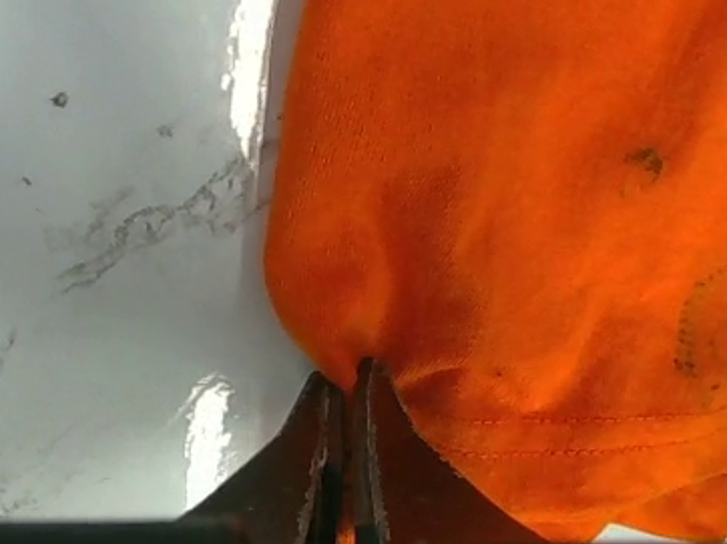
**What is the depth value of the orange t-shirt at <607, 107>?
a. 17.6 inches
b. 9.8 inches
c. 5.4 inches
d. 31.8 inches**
c. 5.4 inches

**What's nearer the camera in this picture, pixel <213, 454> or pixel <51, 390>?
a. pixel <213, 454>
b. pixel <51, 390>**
b. pixel <51, 390>

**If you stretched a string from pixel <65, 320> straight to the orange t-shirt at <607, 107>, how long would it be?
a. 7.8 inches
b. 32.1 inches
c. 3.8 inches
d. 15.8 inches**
c. 3.8 inches

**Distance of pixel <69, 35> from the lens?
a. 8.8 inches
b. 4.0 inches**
b. 4.0 inches

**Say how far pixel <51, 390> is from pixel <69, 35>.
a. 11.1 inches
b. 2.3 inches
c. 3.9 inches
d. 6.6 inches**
b. 2.3 inches

